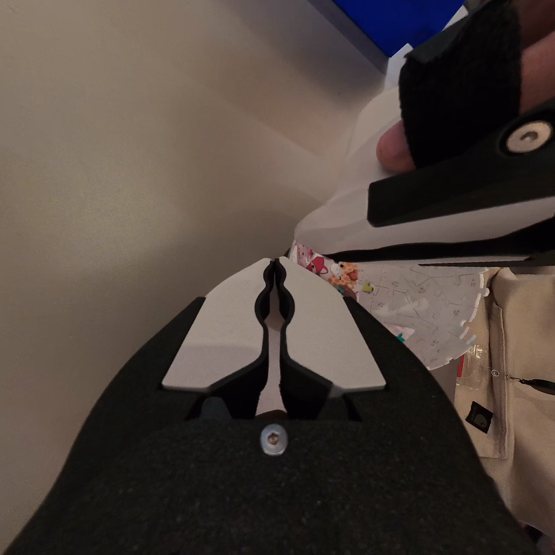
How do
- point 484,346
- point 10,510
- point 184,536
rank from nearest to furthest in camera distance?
point 184,536
point 10,510
point 484,346

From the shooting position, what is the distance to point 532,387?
0.326 meters

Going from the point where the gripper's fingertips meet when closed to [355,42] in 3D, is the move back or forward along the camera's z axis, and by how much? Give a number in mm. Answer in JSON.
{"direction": "forward", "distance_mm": 138}

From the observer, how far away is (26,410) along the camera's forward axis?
0.430 feet

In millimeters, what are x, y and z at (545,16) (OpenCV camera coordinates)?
(65, -64, 57)

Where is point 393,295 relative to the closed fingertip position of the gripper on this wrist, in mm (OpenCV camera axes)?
(107, 26, 70)

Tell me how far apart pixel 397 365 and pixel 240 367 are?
0.151 ft

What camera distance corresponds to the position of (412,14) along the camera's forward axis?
259 mm

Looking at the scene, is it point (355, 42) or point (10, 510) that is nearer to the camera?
point (10, 510)

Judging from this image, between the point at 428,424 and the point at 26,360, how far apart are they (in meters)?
0.195

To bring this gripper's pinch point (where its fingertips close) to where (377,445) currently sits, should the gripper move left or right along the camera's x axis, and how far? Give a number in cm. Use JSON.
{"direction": "right", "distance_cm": 2.2}

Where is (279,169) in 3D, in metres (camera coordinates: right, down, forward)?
(0.002, -0.102, 0.220)

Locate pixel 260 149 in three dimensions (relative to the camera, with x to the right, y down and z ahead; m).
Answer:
(-0.016, -0.117, 0.212)

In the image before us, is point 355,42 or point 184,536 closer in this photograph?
point 184,536

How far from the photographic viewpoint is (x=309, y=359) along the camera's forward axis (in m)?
0.070

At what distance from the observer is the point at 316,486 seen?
43 millimetres

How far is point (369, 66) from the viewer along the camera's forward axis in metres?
0.290

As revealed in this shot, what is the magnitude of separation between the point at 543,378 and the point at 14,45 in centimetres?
62.2

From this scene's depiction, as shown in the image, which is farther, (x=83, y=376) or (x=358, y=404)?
(x=83, y=376)

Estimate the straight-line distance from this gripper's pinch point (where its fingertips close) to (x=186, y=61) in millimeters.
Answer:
185

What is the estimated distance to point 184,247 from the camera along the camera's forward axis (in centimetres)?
17.6

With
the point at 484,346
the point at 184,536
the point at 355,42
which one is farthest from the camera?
the point at 484,346

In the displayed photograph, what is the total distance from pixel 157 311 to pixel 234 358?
0.391ft

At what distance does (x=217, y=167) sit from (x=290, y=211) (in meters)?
0.075

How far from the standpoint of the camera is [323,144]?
247 mm

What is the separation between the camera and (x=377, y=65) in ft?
0.974

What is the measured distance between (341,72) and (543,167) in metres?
0.313
